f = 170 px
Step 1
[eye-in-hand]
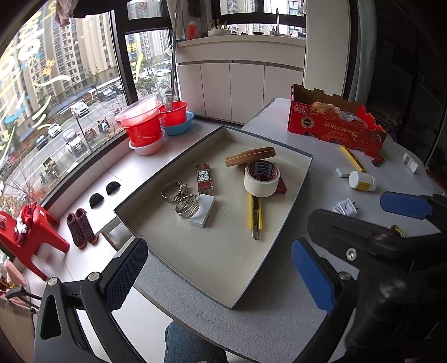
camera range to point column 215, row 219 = 24.0 centimetres.
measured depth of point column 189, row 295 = 17.3 centimetres.
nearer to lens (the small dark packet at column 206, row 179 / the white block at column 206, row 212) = The white block.
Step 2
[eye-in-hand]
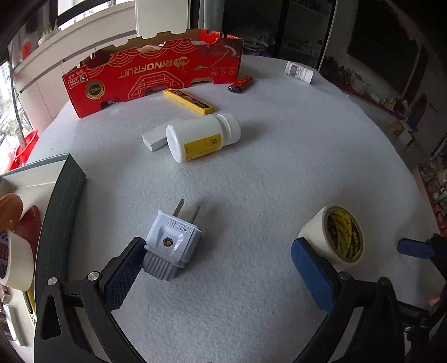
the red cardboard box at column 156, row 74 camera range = 20.4 centimetres.
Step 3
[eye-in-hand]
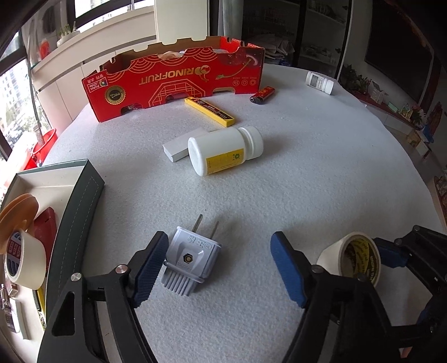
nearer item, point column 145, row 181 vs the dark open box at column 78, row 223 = The dark open box at column 78, row 223.
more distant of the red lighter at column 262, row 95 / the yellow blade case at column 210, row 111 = The red lighter.
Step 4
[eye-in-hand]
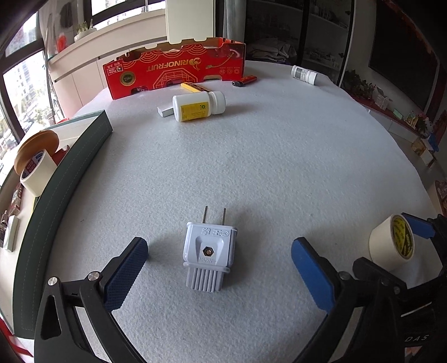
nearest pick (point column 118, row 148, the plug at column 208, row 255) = The plug at column 208, row 255.
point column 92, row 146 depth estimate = 16.3 centimetres.
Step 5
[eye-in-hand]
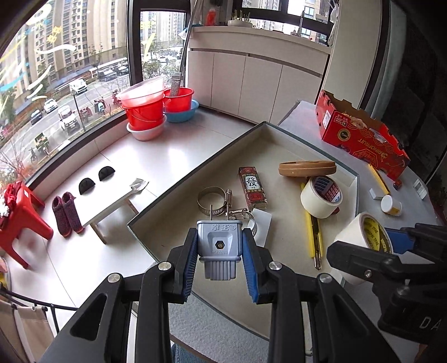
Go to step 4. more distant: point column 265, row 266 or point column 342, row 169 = Point column 342, row 169.
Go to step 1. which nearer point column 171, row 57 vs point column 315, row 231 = Point column 315, row 231.
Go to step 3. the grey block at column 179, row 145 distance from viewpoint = 16.6 centimetres.
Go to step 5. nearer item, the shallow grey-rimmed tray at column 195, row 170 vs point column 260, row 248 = Point column 260, row 248.
